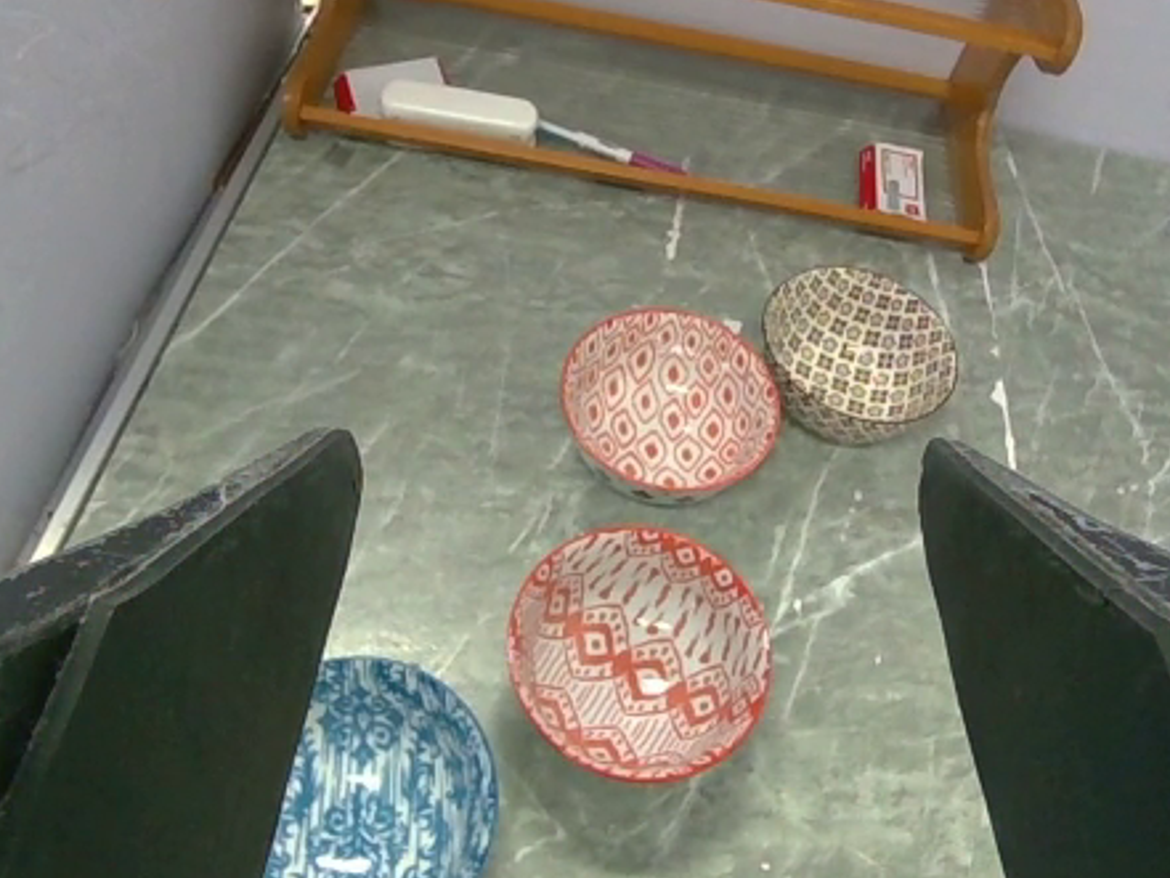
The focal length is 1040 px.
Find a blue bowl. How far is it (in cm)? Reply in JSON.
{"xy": [391, 805], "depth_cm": 44.5}
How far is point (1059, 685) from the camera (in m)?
0.095
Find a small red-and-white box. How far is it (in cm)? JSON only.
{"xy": [892, 173], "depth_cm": 75.0}
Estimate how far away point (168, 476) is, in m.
0.533
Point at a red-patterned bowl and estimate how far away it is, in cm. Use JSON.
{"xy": [638, 640], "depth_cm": 51.0}
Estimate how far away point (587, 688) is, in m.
0.492
